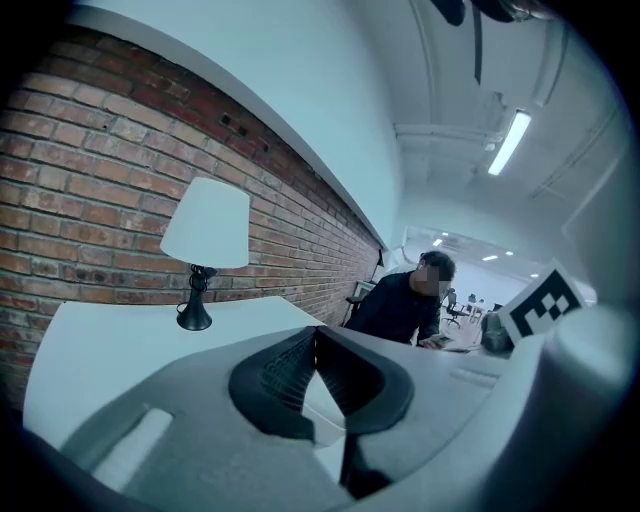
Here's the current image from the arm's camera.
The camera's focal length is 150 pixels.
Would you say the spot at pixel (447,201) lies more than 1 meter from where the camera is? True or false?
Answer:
True
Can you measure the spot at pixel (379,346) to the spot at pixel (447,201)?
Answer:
Approximately 3.69 meters.
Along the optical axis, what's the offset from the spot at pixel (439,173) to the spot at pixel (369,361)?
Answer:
-2.38 meters.
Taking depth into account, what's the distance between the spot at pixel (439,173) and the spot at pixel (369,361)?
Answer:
I'd say 3.89 meters.
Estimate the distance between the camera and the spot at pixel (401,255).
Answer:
3.17 meters, roughly.
